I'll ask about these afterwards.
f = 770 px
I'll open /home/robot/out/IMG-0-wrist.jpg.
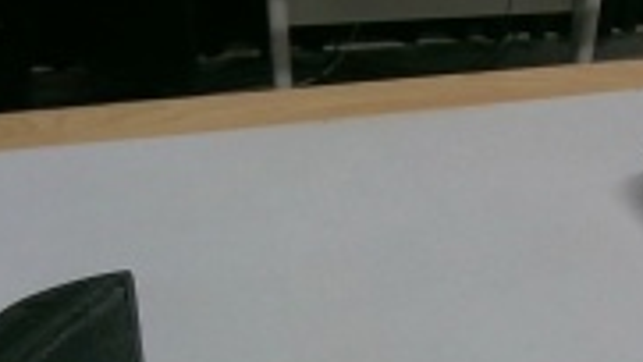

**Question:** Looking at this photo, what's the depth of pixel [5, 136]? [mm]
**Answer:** 485 millimeters

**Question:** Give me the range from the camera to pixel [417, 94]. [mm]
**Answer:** 524 millimeters

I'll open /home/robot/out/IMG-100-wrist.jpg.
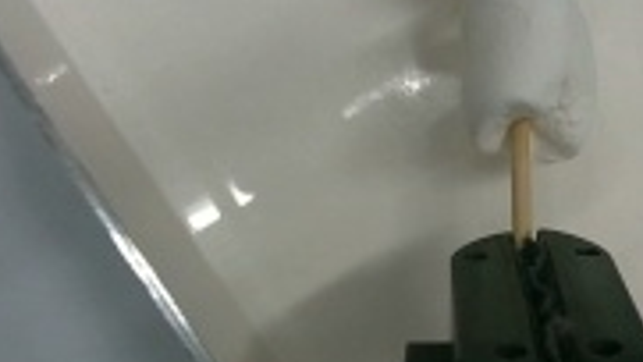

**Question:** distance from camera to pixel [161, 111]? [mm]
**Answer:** 136 millimeters

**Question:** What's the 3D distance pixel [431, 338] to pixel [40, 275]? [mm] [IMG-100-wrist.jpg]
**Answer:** 62 millimeters

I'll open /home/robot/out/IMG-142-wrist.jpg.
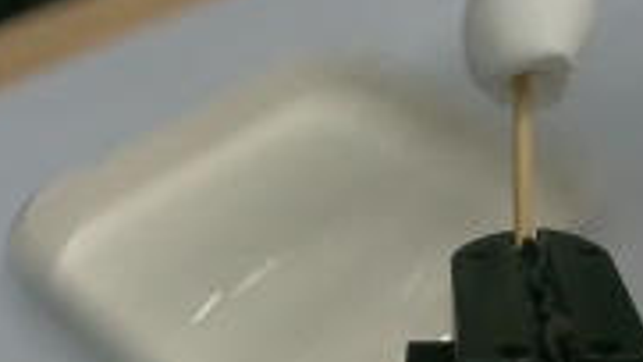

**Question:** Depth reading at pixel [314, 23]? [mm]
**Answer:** 399 millimeters

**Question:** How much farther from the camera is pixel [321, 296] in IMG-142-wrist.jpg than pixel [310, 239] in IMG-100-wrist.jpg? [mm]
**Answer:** 124 millimeters

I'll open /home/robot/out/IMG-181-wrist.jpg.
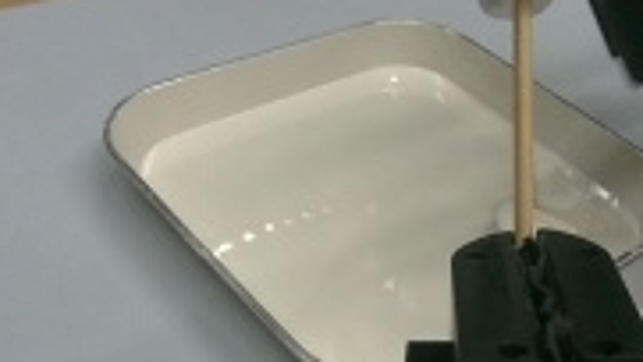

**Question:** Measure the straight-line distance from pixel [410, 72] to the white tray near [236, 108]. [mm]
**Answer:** 77 millimeters

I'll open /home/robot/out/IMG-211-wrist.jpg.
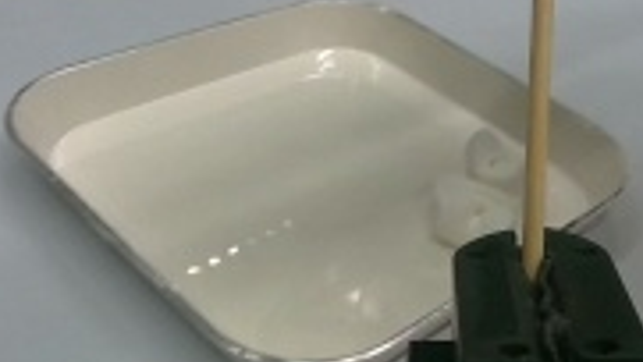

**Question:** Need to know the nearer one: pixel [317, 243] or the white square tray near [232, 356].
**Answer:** The white square tray near [232, 356]

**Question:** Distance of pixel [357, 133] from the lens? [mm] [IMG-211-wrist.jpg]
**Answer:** 277 millimeters

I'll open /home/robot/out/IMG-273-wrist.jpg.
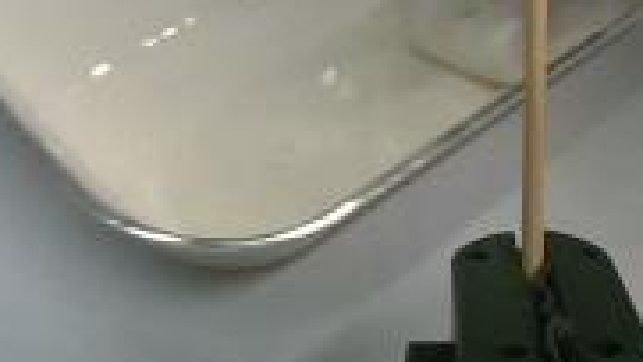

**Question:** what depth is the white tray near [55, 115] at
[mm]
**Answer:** 163 millimeters

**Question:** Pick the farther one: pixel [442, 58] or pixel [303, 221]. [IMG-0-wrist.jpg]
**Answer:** Pixel [442, 58]

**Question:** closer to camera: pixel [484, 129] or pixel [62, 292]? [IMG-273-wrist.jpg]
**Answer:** Pixel [62, 292]

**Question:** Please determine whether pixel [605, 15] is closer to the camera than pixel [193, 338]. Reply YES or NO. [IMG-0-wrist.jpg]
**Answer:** NO

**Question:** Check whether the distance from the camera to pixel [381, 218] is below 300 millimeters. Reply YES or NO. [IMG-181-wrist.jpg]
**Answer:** YES

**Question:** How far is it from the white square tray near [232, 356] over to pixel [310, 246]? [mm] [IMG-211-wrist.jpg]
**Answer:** 57 millimeters

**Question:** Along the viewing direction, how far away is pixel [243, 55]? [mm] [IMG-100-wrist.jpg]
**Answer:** 139 millimeters

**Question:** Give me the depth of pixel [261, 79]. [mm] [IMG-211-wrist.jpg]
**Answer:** 302 millimeters

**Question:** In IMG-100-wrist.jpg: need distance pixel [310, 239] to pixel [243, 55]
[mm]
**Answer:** 35 millimeters

